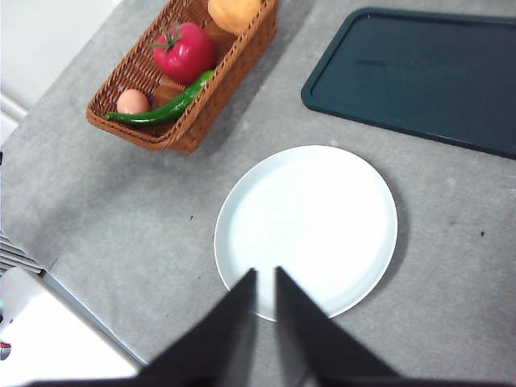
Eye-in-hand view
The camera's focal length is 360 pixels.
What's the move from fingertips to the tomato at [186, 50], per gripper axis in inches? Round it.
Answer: 4 in left, 3 in up and 17 in forward in the gripper frame.
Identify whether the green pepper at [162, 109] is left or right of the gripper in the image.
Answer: Left, I think.
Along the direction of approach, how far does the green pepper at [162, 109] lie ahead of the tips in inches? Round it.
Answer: Looks like 16 in.
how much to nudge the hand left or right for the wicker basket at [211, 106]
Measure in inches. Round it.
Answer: My estimate is 3 in left.
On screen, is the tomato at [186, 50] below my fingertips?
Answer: No.
